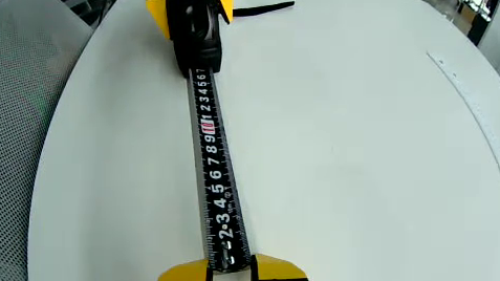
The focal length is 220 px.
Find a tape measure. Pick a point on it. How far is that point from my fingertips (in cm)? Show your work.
Where the fingertips would meet: at (239, 257), depth ≈ 12.5 cm
Tape measure: at (227, 251), depth ≈ 11.8 cm
Forward = object depth − fingertip depth = 11.8 − 12.5 = -0.7 cm
Right of the fingertips ≈ -0.7 cm
Down from the fingertips ≈ -0.8 cm
Total distance = √(forward² + right² + down²) = √((-0.7)² + (-0.7)² + (-0.8)²) = 1.3 cm
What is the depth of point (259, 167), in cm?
15.6
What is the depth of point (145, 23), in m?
0.282
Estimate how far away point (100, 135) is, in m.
0.177
